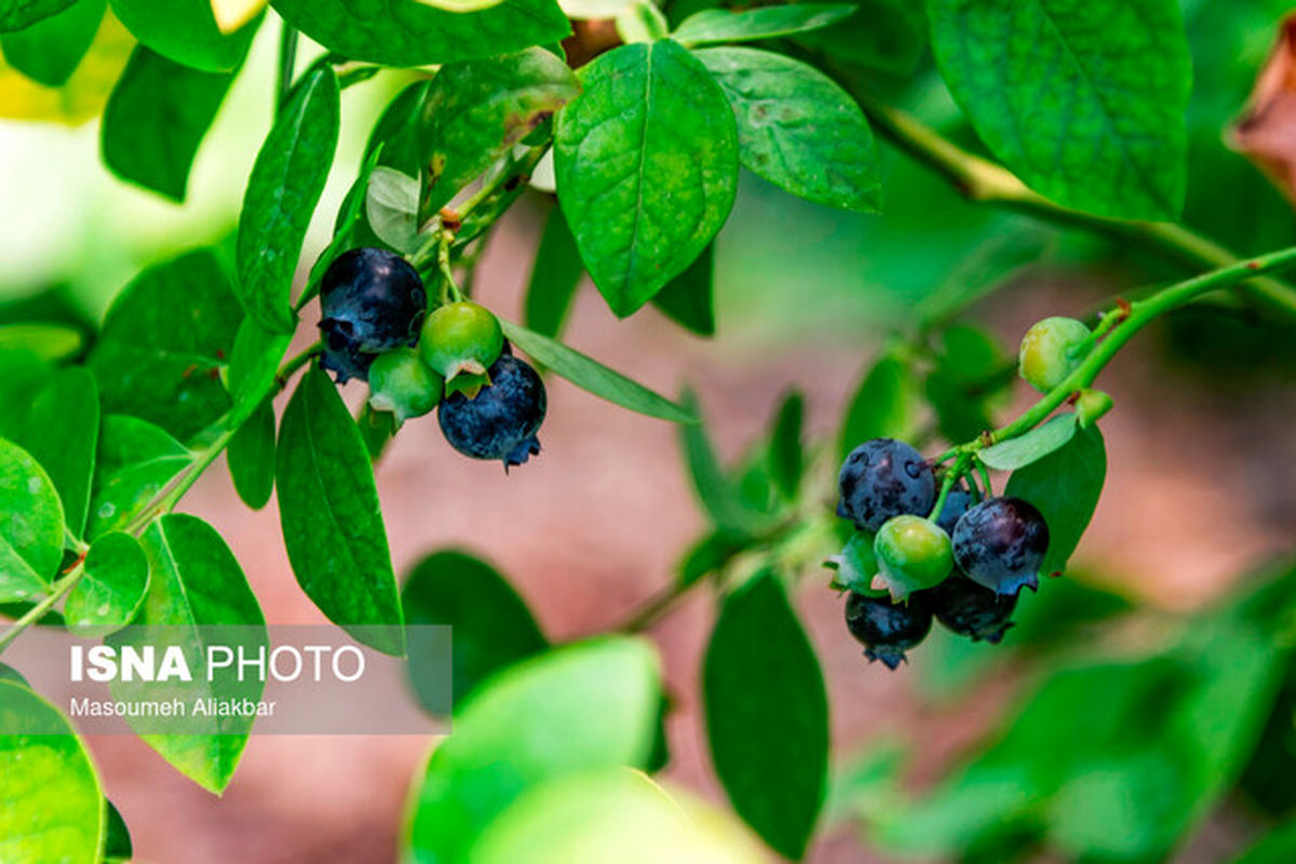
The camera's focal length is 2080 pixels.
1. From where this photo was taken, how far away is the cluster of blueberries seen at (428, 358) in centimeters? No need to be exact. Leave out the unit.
28
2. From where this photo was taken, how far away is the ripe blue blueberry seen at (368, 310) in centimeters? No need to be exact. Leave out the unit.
28
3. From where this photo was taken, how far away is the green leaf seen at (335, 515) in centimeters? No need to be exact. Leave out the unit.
29
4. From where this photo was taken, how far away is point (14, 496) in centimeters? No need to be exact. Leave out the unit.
30
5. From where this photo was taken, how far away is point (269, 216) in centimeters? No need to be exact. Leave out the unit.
29
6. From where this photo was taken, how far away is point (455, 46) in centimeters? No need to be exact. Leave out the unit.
27
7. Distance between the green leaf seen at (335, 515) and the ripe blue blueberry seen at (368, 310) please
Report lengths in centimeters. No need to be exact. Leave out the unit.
3
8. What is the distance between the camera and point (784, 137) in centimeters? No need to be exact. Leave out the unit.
30
